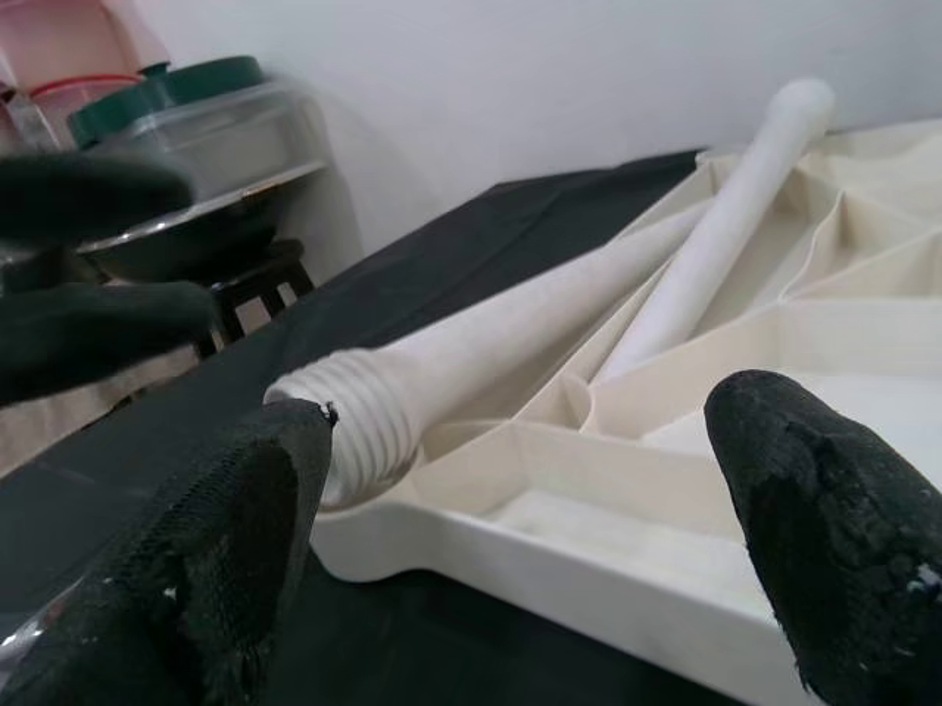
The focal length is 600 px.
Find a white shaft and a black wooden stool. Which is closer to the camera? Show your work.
White shaft: at (668, 316), depth: about 29.6 cm
Black wooden stool: at (280, 265), depth: about 88.3 cm
Comparison: 29.6 < 88.3
Answer: white shaft
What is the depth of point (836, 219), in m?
0.355
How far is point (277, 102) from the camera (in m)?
0.851
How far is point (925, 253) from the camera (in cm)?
27.8
